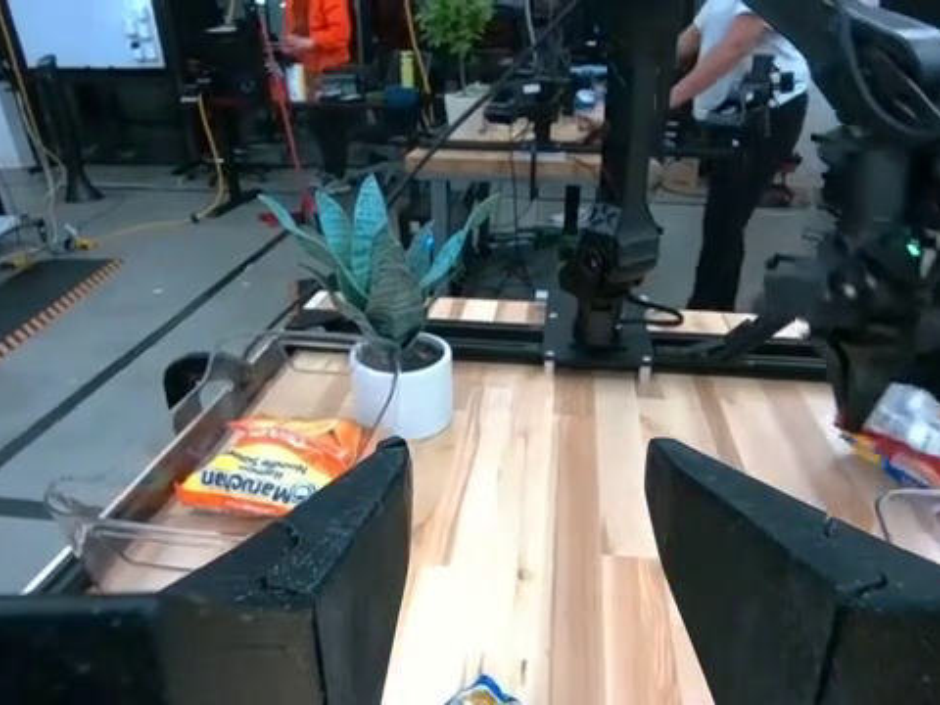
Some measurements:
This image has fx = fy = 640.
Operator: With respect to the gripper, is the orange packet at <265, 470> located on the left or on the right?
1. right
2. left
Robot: 2
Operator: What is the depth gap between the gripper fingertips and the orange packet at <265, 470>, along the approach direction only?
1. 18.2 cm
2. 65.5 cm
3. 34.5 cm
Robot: 3
